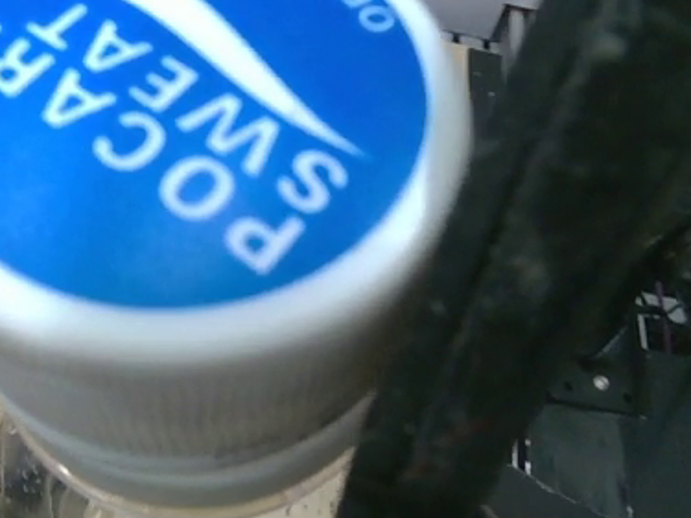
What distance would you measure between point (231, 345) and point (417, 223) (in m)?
0.014

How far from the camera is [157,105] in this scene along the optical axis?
1.75 inches

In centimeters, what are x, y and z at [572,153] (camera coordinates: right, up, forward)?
(1.3, 0.6, 4.3)

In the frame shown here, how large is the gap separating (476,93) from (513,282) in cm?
61.4

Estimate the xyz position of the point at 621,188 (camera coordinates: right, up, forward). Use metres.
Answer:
(0.016, 0.004, 0.044)

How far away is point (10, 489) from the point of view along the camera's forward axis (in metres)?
0.071

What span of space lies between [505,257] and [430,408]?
0.011 meters

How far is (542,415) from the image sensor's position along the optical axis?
46.7 centimetres

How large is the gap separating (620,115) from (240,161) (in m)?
0.022

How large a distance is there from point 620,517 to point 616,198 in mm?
444

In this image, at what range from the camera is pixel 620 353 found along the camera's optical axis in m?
0.497

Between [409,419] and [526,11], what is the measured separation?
70.9 cm

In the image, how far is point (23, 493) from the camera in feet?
0.232

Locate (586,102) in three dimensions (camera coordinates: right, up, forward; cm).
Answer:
(1.4, 0.9, 4.3)

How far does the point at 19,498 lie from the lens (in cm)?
7.1

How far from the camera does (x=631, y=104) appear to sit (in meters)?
0.043

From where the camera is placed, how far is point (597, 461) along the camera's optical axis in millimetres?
452

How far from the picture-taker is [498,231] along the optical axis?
44 mm
